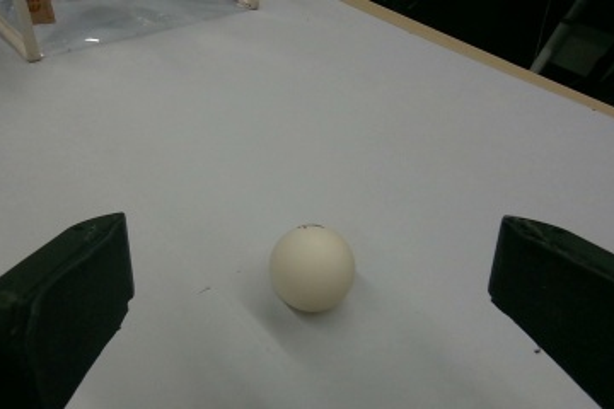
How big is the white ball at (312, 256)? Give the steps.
True span ~ 3.8 cm
Opposite edges: (312, 225), (312, 311)
Span in the image = 311 - 225 = 86 px
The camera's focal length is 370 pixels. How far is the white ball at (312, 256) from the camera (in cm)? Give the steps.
Depth = focal length * true span / span in the image = 370 * 3.8 / 86 = 16.3 cm
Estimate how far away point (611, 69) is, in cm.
88.8
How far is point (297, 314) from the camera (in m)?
0.176
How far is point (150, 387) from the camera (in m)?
0.148
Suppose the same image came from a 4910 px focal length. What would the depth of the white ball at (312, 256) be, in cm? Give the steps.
Depth = focal length * true span / span in the image = 4910 * 3.8 / 86 = 217.0 cm
